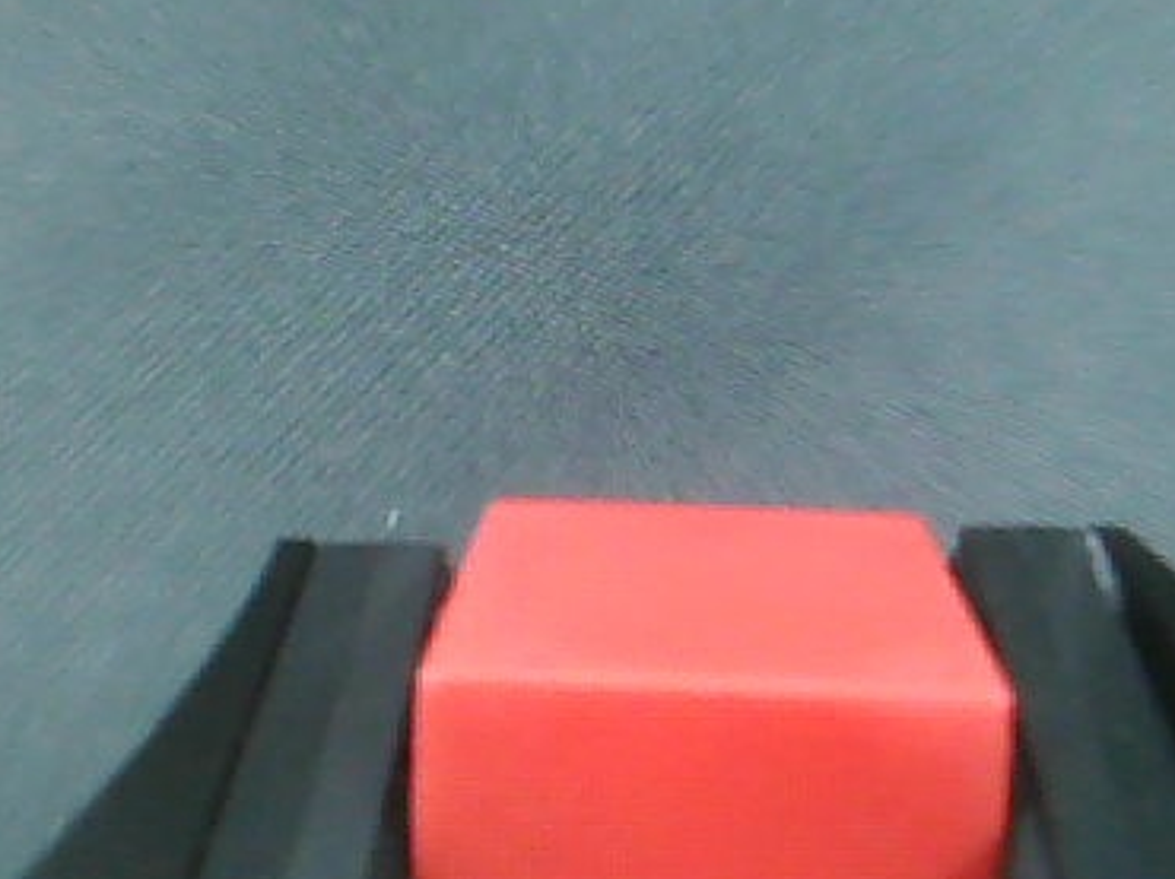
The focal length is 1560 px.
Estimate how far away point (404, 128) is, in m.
0.29
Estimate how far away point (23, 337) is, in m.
0.28
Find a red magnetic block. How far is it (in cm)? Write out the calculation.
Position in the image: (716, 734)
Edges: (414, 763), (1011, 763)
Apparent size = 1011 - 414 = 597 px
True size: about 3.4 cm
Depth = focal length * true size / apparent size = 1560 * 3.4 / 597 = 8.9 cm
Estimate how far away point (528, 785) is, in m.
0.09
